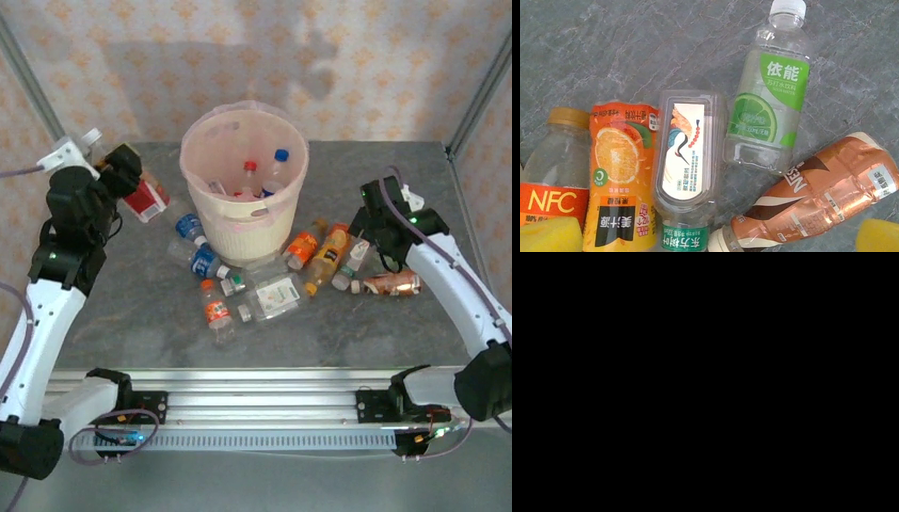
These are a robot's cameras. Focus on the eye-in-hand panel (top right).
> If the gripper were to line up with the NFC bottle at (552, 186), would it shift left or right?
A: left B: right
A: left
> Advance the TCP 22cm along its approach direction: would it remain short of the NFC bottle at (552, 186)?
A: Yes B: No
B: No
